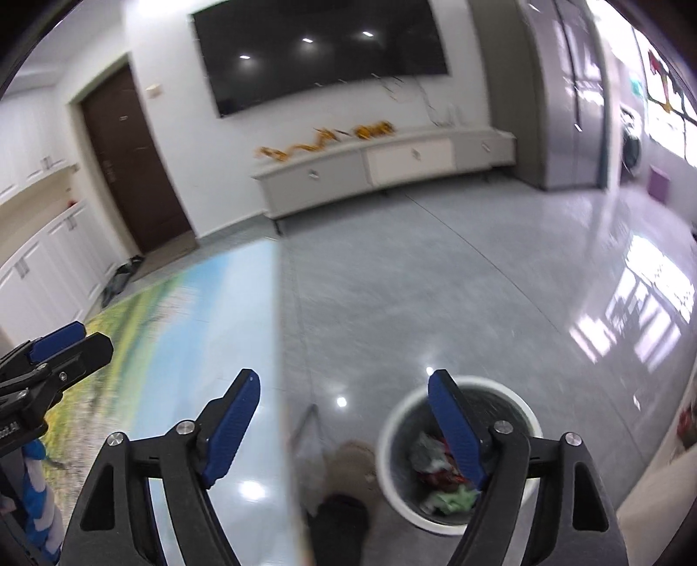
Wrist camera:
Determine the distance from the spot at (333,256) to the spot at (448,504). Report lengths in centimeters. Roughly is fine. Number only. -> 111
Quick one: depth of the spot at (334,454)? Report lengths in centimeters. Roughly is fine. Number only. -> 59
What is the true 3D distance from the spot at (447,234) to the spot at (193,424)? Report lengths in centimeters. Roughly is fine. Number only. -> 132
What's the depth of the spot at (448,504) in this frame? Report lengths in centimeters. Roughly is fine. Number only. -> 36
